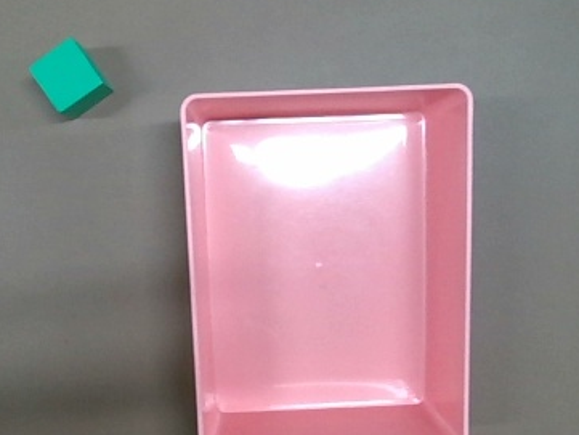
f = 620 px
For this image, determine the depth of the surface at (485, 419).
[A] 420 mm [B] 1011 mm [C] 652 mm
[C] 652 mm
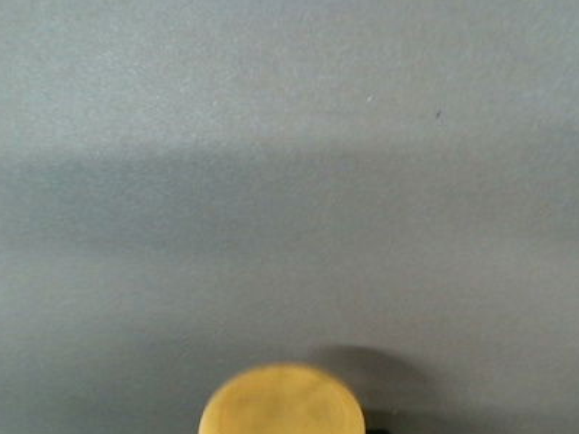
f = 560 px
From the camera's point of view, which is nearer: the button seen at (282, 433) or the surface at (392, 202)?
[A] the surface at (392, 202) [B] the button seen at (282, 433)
[B] the button seen at (282, 433)
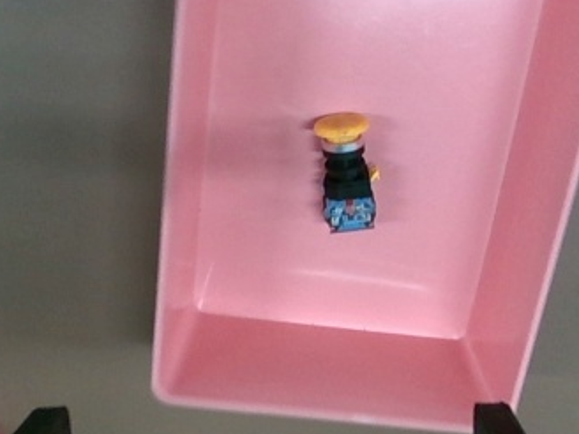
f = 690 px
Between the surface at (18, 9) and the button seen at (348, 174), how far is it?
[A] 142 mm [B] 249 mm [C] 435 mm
[B] 249 mm
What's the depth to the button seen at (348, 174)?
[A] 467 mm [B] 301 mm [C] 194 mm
[A] 467 mm
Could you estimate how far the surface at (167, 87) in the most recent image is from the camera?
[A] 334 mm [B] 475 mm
[B] 475 mm
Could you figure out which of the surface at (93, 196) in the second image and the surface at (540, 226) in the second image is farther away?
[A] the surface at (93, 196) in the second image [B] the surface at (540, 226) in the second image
[A] the surface at (93, 196) in the second image
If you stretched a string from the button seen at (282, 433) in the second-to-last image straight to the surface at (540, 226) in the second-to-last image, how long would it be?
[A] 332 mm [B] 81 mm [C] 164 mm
[B] 81 mm
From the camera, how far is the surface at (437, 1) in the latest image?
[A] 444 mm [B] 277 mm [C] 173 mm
[A] 444 mm
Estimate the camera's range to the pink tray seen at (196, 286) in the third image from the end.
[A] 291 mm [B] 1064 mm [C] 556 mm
[C] 556 mm
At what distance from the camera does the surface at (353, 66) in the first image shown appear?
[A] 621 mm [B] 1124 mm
[A] 621 mm
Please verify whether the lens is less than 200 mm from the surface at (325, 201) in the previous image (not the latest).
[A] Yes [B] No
[A] Yes
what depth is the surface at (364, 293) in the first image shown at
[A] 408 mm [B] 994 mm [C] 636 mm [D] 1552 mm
[C] 636 mm
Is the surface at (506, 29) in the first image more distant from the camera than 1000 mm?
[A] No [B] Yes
[A] No
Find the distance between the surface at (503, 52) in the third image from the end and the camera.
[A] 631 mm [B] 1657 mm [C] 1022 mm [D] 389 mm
[A] 631 mm
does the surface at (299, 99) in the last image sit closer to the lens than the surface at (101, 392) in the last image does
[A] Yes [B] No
[A] Yes
